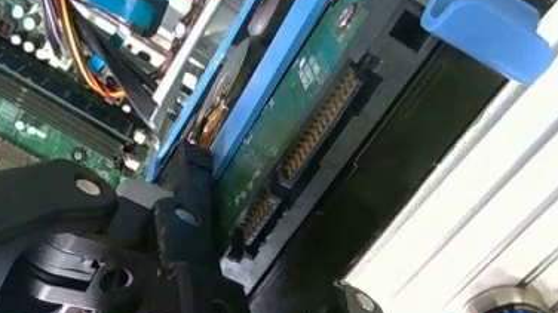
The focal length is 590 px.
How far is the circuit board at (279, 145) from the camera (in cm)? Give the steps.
Physical span: about 5.3 cm
Opposite edges: (225, 229), (366, 11)
Apparent span = sqrt((366 - 225)^2 + (229 - 11)^2) = 260 px
Distance from the camera = focal length * physical span / apparent span = 590 * 5.3 / 260 = 12.0 cm
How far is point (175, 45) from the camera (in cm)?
32.1
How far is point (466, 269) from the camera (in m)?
0.47
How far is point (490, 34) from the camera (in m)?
0.10
